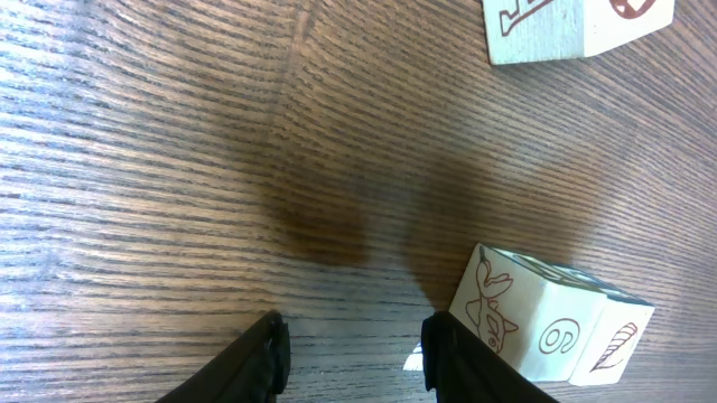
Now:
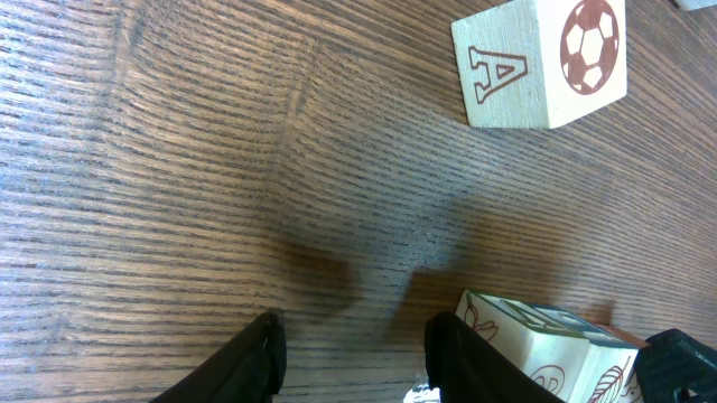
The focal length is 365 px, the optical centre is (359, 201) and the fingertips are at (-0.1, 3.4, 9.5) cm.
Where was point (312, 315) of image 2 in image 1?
[318, 263]
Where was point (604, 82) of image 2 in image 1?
[649, 5]
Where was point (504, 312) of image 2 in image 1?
[520, 265]
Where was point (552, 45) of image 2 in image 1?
out of view
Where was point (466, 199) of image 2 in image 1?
[484, 146]
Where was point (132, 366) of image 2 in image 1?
[130, 309]
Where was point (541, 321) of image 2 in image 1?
[557, 275]
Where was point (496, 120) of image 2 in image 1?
[523, 53]
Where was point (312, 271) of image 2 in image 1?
[318, 216]
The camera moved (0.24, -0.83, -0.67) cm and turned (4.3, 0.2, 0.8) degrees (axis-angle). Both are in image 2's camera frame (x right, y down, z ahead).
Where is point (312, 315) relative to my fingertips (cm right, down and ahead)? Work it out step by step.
In image 1: (318, 263)
Lens distortion: small
Corrected for the turn = (318, 263) rotated by (-4.3, -0.2, -0.8) degrees = (317, 292)
Shift in y = 292 - 315 = -23 px
Pixels from centre = 292 - 201 = 91 px
Depth = (focal length × move down - pixels from centre × move ahead) / shift = (365 × (-0.83) - 91 × (-0.67)) / (-23) = (-302.95 - (-60.97)) / (-23) = -241.98 / (-23) = 10.5 cm
Right of the camera = (x - centre x) × depth / focal length = (312 - 359) × 10.5 / 365 = -1.4 cm
Down from the camera = (y - centre y) × depth / focal length = (315 - 201) × 10.5 / 365 = 3.3 cm
Offset = (right, down, depth) - fingertips = (-1.4, 3.3, 10.5) - (-0.1, 3.4, 9.5) = (-1.3, -0.1, 1.0) cm
Would the fingertips close on that exact spot? maybe
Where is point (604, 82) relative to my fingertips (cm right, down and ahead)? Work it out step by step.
In image 1: (649, 5)
Lens distortion: small
Corrected for the turn = (649, 5) rotated by (-4.3, -0.2, -0.8) degrees = (634, 36)
Shift in y = 36 - 82 = -46 px
Pixels from centre = 36 - 201 = -165 px
Depth = (focal length × move down - pixels from centre × move ahead) / shift = (365 × (-0.83) - (-165) × (-0.67)) / (-46) = (-302.95 - 110.55) / (-46) = -413.5 / (-46) = 9.0 cm
Right of the camera = (x - centre x) × depth / focal length = (604 - 359) × 9.0 / 365 = 6.0 cm
Down from the camera = (y - centre y) × depth / focal length = (82 - 201) × 9.0 / 365 = -2.9 cm
Offset = (right, down, depth) - fingertips = (6.0, -2.9, 9.0) - (-0.1, 3.4, 9.5) = (6.1, -6.3, -0.5) cm
Would the fingertips close on that exact spot? no
